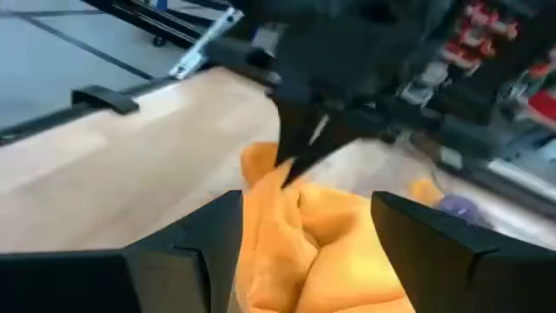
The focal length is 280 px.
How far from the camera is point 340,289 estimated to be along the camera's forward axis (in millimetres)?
168

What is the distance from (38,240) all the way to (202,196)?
0.370 ft

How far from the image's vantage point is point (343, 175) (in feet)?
1.201

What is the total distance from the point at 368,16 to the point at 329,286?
5.76 inches

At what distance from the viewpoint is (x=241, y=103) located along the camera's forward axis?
0.390 meters

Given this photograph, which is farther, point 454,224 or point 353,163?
point 353,163

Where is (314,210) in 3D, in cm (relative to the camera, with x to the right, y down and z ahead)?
(2.7, 4.0, 20.7)

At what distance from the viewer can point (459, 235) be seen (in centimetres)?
6.5

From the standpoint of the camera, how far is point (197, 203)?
9.49 inches

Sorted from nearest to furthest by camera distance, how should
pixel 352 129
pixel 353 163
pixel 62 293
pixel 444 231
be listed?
pixel 62 293
pixel 444 231
pixel 352 129
pixel 353 163

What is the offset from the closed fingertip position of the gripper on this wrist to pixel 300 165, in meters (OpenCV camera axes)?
(0.003, -0.013, 0.069)

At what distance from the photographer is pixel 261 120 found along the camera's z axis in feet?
1.240

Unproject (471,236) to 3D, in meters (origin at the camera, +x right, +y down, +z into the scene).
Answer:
(0.045, 0.018, 0.065)

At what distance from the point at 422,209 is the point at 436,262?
1.6cm

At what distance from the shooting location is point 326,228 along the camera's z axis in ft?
0.673

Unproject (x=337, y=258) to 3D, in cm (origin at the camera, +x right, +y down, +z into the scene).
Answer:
(3.8, 6.5, 18.0)

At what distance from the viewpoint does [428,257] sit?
73 millimetres

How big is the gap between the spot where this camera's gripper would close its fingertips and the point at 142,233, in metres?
0.147

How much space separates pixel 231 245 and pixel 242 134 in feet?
0.850

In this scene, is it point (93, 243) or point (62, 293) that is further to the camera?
point (93, 243)

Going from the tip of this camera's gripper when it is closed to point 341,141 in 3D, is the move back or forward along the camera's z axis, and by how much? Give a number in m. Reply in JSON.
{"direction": "forward", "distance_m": 0.058}

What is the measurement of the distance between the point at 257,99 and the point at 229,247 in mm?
349

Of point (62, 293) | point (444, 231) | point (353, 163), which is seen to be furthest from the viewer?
point (353, 163)

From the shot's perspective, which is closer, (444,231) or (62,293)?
(62,293)

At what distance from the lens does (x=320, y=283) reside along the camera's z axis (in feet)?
0.560

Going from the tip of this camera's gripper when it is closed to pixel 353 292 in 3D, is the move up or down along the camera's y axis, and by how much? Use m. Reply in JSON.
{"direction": "down", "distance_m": 0.063}

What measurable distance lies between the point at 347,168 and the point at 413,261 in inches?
12.20
